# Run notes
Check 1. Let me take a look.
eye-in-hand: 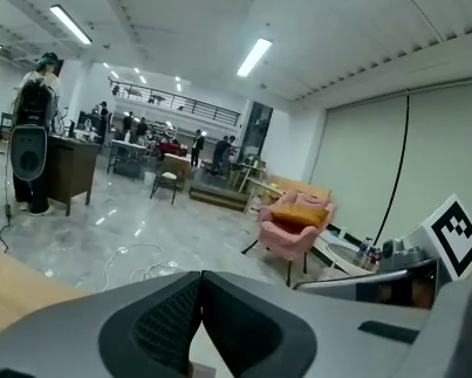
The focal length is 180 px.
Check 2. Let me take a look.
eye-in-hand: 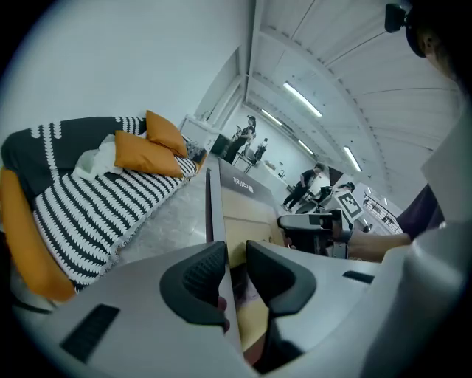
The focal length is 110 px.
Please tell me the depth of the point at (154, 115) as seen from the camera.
2.7 feet
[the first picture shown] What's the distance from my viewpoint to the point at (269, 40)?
6.3 feet
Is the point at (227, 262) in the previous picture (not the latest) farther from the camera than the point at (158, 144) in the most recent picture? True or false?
true
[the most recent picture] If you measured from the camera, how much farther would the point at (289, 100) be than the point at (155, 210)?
7.1 feet
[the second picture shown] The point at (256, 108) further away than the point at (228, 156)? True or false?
true
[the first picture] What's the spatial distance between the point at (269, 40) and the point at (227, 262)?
9.0 feet
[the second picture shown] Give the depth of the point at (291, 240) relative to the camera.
0.6 feet
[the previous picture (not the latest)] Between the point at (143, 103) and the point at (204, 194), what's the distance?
9.9 feet
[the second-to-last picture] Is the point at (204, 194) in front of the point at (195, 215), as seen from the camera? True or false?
false
